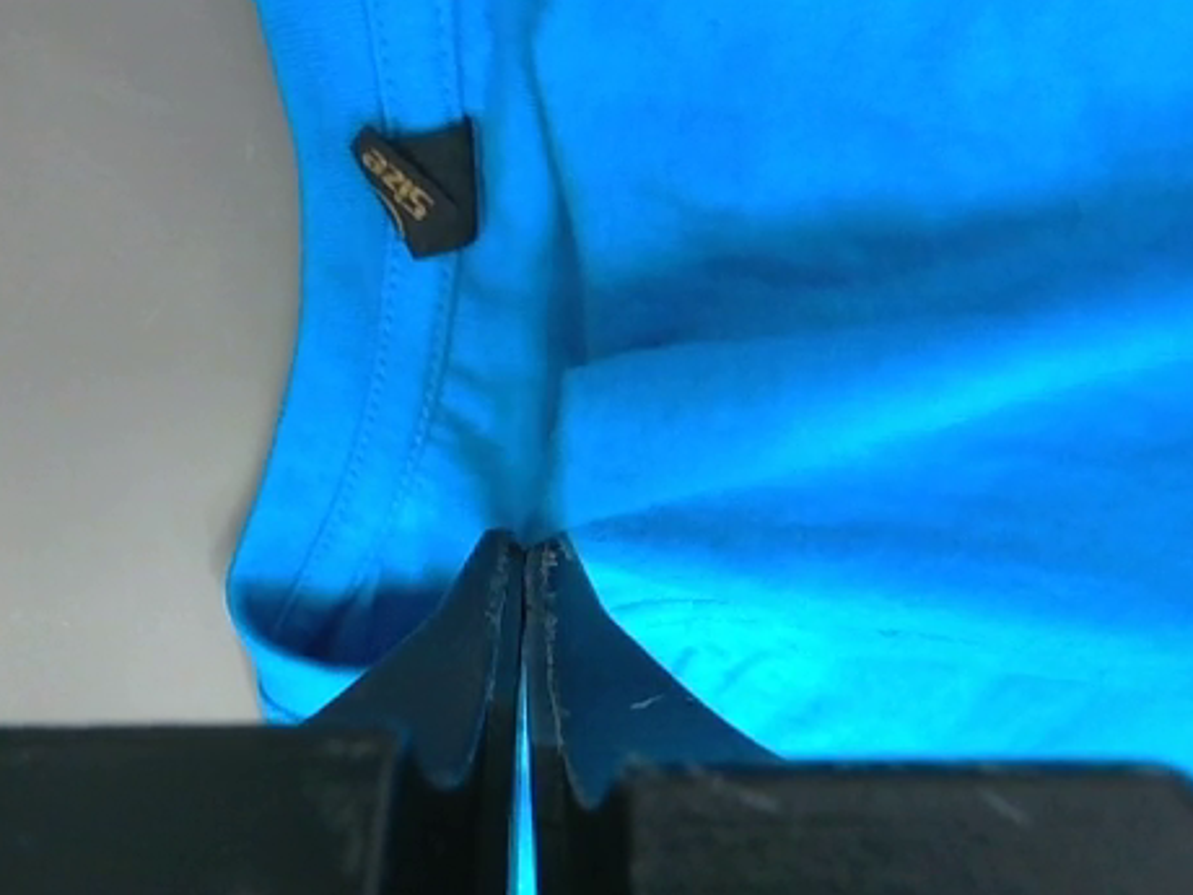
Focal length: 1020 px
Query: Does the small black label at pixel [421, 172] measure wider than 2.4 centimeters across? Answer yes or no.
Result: No
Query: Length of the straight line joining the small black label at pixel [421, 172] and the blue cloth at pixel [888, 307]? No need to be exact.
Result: Roughly 7 centimeters
